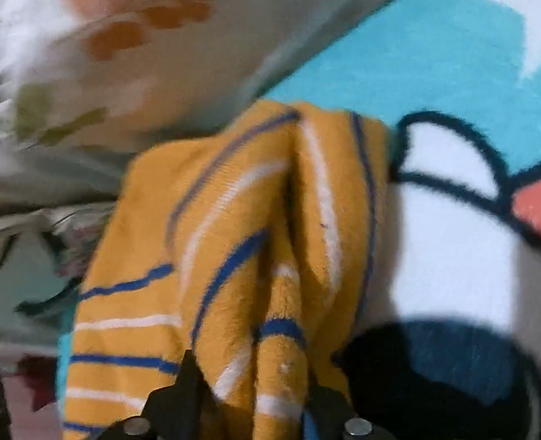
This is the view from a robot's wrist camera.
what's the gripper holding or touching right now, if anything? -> orange striped fabric
What is the true 3D distance from the spot seen at (134,7) to the spot seen at (226,241) in inches? No need to be exact. -> 5
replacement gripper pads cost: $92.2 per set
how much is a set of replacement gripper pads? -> $92.2
Can you tell me whether the spot seen at (134,7) or the spot seen at (226,241) is closer to the camera? -> spot seen at (226,241)
How far off is the surface at (47,351) from whoever took this picture in inches? No need to be exact. -> 25
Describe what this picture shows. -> A close-up of bunched orange-yellow cloth with blue and white stripes at the dark gripper tips, lying on a blue, white and black printed surface with other patterned material at the left.
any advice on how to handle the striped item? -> Pinch a raised fold gently and lift slowly so you don't grab the material underneath.
